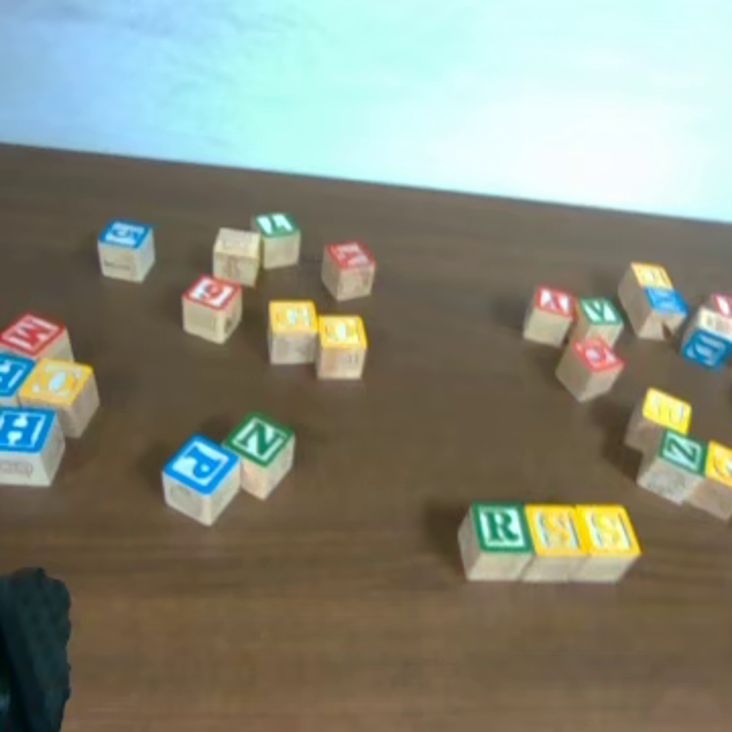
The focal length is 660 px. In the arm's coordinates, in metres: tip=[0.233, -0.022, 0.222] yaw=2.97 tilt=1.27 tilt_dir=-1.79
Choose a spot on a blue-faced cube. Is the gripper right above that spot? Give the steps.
Blue-faced cube: pixel (202, 470)
Going straight down, the gripper lands: below the image
Offset right in the image ≈ -0.064 m
Offset up in the image ≈ 0.166 m
Image right, in the arm's axes = (cos(yaw), sin(yaw)) = (cos(2.97), sin(2.97)) = (-0.985, 0.171)
Image up, in the arm's axes = (-sin(yaw), cos(yaw)) = (-0.171, -0.985)
Move = offset right * image right + offset up * image up = -0.064 * (-0.985, 0.171) + 0.166 * (-0.171, -0.985) = (0.035, -0.174) m
New position = tip + move = (0.233, -0.022) + (0.035, -0.174) = (0.268, -0.196) m
Length of the move = sqrt(0.035^2 + (-0.174)^2) = 0.177 m
Lined up (within 0.02 m)? 0.177 >= 0.02, so no
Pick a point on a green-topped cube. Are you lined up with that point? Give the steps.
Green-topped cube: pixel (261, 440)
Going straight down, the gripper lands: below the image
Offset right in the image ≈ -0.037 m
Offset up in the image ≈ 0.191 m
Image right, in the arm's axes = (cos(yaw), sin(yaw)) = (cos(2.97), sin(2.97)) = (-0.985, 0.171)
Image up, in the arm's axes = (-sin(yaw), cos(yaw)) = (-0.171, -0.985)
Move = offset right * image right + offset up * image up = -0.037 * (-0.985, 0.171) + 0.191 * (-0.171, -0.985) = (0.004, -0.194) m
New position = tip + move = (0.233, -0.022) + (0.004, -0.194) = (0.237, -0.216) m
Length of the move = sqrt(0.004^2 + (-0.194)^2) = 0.194 m
Lined up (within 0.02 m)? 0.194 >= 0.02, so no
